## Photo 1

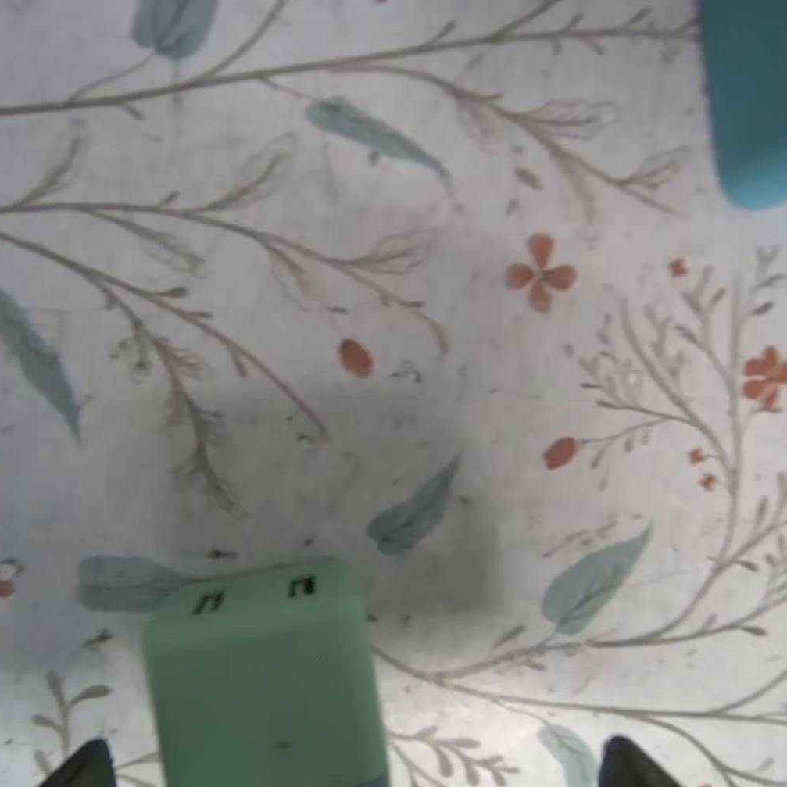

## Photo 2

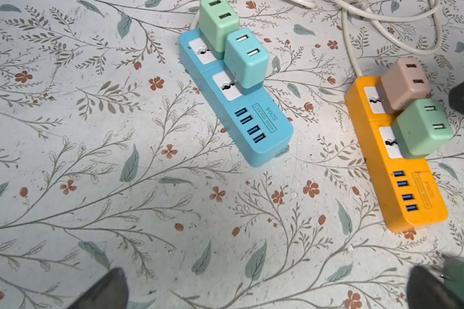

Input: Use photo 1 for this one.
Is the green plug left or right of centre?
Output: left
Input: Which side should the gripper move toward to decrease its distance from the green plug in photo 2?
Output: right
